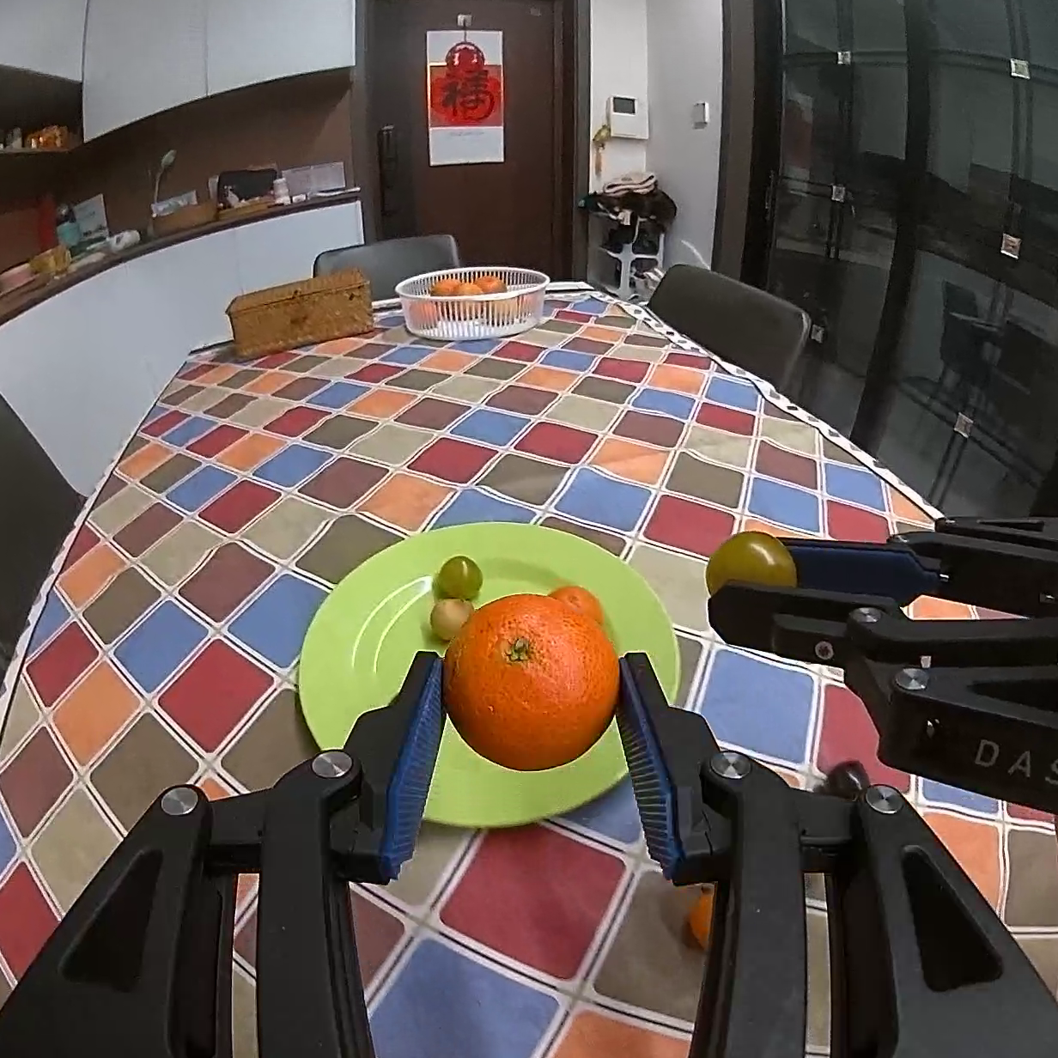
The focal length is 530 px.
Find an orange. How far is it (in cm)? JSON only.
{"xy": [528, 667], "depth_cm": 10.6}
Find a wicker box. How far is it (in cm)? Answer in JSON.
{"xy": [328, 307], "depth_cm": 79.7}
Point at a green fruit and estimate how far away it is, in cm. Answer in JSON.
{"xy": [752, 558], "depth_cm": 14.6}
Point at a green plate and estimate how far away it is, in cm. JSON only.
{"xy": [371, 624], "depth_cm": 32.0}
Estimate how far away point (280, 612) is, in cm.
34.2
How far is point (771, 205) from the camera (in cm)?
151.1
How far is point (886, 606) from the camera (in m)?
0.106
